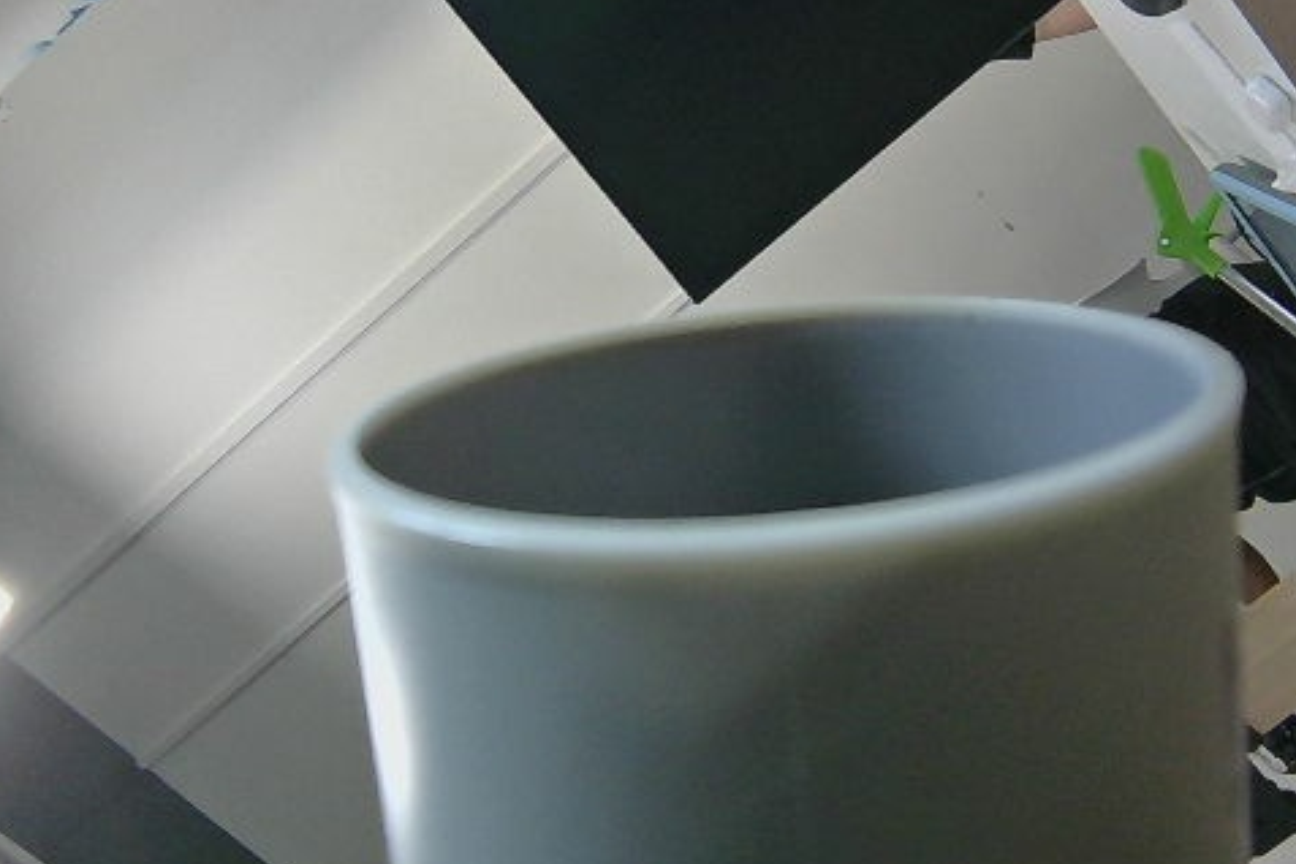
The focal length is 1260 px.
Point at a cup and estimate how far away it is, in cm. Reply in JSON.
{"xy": [838, 604], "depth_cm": 9.7}
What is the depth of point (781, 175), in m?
0.73
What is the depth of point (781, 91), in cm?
73.6
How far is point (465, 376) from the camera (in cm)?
15.2
